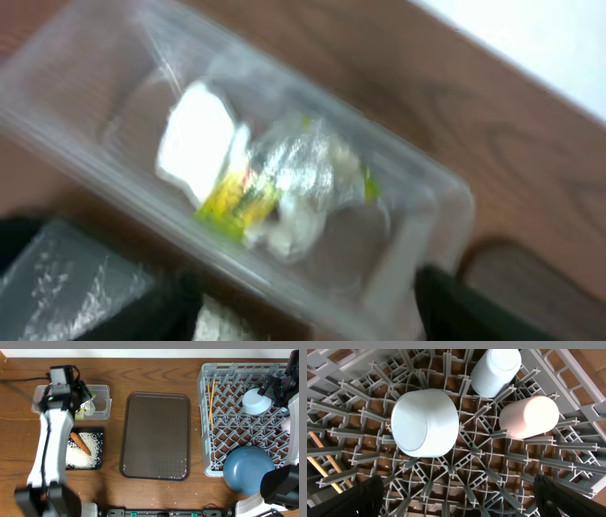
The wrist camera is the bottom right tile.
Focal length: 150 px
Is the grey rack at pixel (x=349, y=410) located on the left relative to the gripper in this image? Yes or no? Yes
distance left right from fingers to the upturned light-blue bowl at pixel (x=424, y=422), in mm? Should be 42 mm left.
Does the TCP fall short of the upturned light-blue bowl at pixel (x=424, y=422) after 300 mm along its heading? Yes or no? No
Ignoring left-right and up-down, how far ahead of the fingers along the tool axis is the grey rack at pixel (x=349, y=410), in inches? 8.8 in in the pointing direction.
